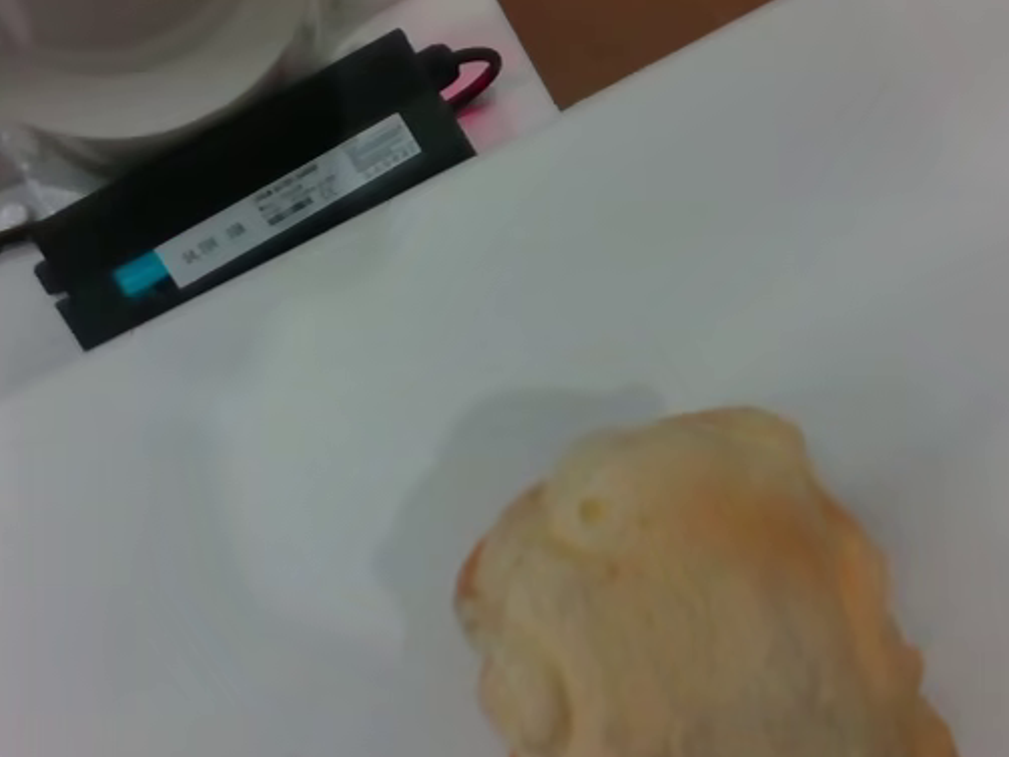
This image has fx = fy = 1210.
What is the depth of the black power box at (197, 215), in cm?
64.3
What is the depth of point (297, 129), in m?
0.635
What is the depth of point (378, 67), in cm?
64.7
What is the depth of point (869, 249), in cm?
21.6
